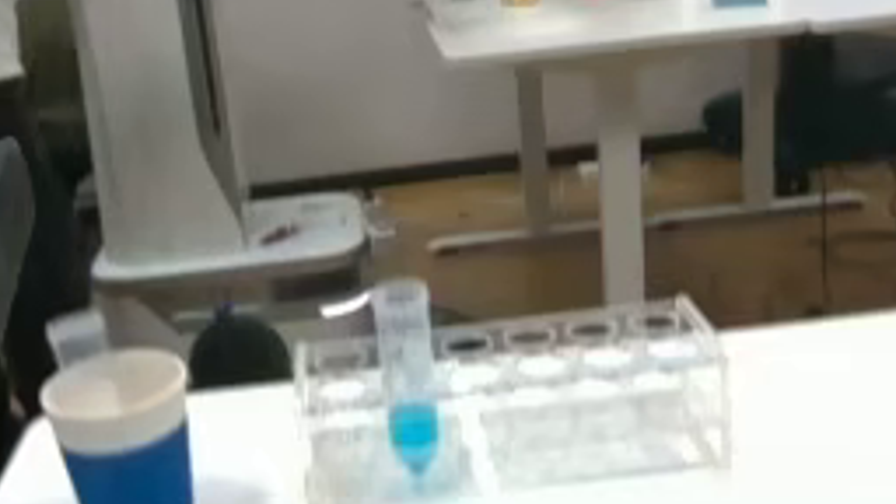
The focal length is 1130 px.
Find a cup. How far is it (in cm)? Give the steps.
Location: (110, 400)
Endpoints: (59, 450), (185, 445)
Apparent size = sqrt((185 - 59)^2 + (450 - 445)^2) = 126 px
Actual size: about 6.5 cm
Distance from the camera = focal length * actual size / apparent size = 1130 * 6.5 / 126 = 58.3 cm
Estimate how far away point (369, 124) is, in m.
3.689
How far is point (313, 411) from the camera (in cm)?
71.1
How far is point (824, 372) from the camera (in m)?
0.721
